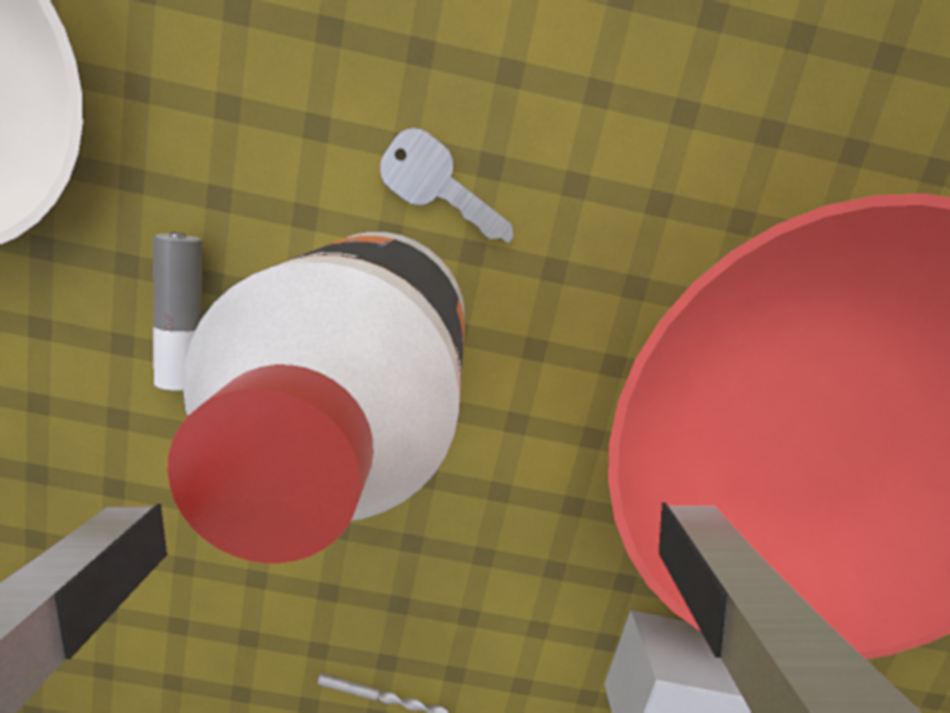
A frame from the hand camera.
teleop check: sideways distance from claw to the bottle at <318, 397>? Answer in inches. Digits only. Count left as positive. 0.6
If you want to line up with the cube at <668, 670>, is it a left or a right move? right
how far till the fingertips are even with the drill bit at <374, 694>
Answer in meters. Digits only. 0.128
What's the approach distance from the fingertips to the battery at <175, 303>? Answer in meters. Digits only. 0.109
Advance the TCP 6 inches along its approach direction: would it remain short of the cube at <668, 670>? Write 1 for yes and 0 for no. 0
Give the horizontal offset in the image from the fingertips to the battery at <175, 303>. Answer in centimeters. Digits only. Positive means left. 8.6
